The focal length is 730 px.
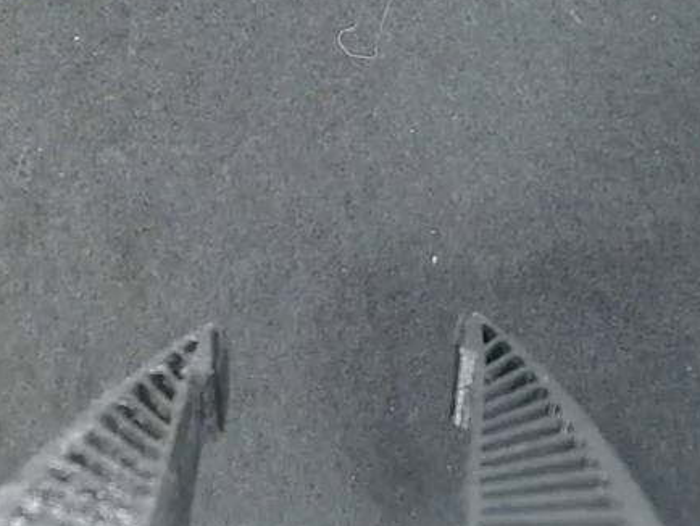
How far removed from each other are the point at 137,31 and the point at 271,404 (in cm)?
10.0

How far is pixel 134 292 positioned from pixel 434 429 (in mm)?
75

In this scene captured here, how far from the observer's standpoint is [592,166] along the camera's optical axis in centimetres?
17.7

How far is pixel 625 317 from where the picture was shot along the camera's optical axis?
16.9 centimetres

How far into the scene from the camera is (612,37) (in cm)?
18.4

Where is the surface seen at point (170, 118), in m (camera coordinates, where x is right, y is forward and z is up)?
(-0.045, 0.178, 0.036)

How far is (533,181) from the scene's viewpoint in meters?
0.176

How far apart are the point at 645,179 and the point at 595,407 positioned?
54 mm

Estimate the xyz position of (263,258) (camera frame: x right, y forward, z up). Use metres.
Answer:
(-0.020, 0.171, 0.001)

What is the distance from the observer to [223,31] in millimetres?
184

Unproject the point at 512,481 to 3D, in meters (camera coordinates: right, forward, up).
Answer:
(0.021, 0.097, -0.028)

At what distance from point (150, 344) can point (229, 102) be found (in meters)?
0.062

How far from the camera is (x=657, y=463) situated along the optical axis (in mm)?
162

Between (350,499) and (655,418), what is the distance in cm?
6.8

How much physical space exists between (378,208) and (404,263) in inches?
0.57

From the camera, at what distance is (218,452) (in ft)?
0.527

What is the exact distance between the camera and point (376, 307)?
0.169 metres

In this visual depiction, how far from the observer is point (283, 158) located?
17.6 cm
